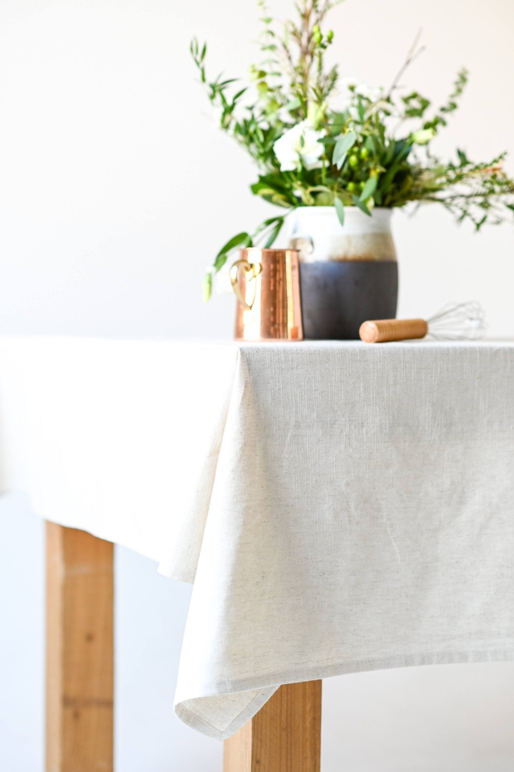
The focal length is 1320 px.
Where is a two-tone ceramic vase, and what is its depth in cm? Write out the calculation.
Position in the image: (343, 269)
Endpoints: (345, 207), (346, 339)
Span in the image = sqrt((346 - 345)^2 + (339 - 207)^2) = 132 px
Physical span ≈ 14.9 cm
Distance = focal length * physical span / span in the image = 1320 * 14.9 / 132 = 149.0 cm
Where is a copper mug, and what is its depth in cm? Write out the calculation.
Position in the image: (267, 295)
Endpoints: (263, 249), (271, 340)
Span in the image = sqrt((271 - 263)^2 + (340 - 249)^2) = 91 px
Physical span ≈ 9.8 cm
Distance = focal length * physical span / span in the image = 1320 * 9.8 / 91 = 142.2 cm
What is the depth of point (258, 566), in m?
1.154
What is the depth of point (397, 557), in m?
1.198
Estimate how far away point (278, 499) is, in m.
1.162
